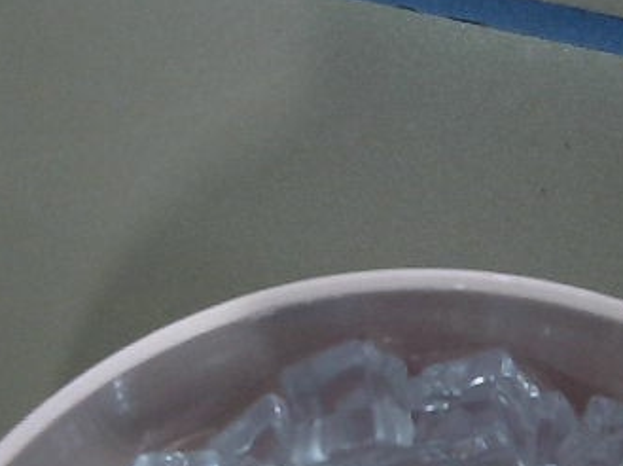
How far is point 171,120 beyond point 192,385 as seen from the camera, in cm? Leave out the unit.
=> 7.7
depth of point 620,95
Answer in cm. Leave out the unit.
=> 23.5
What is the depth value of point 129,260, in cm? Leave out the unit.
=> 24.7
